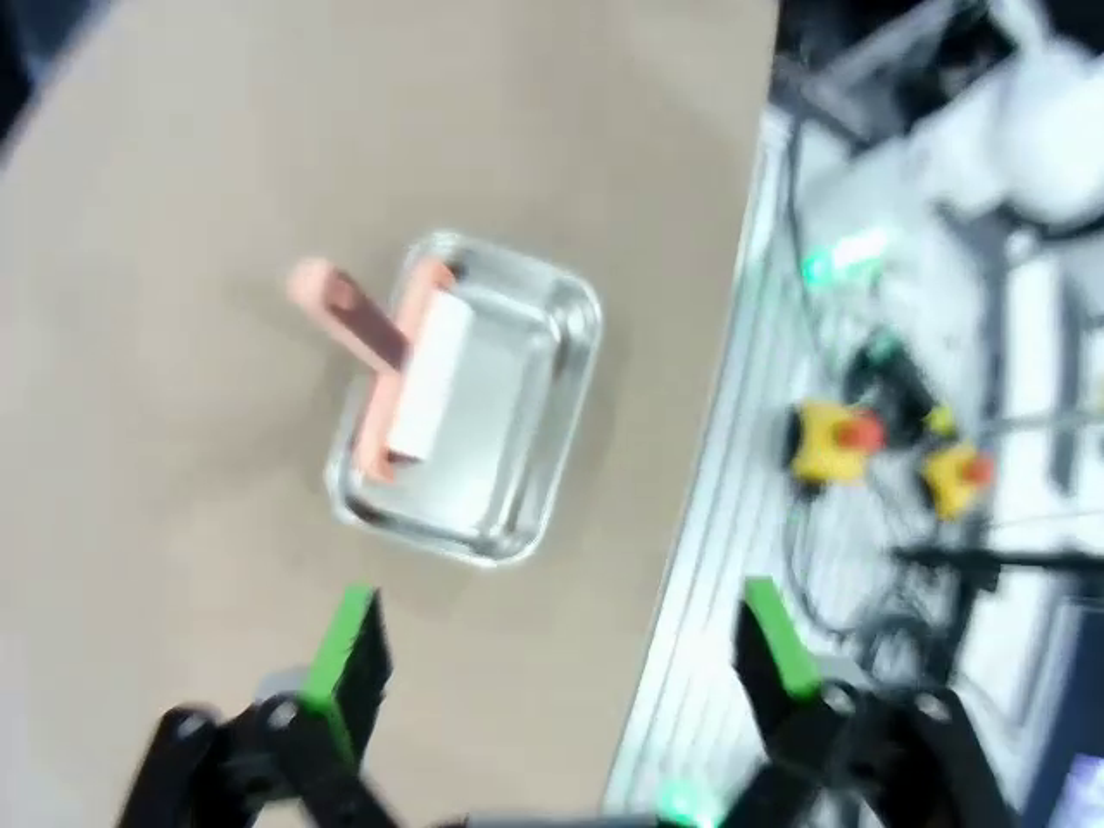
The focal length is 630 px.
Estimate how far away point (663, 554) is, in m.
0.446
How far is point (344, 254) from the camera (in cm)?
39.7
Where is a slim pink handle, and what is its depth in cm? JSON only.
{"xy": [319, 288], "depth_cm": 23.8}
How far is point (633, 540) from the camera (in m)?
0.440
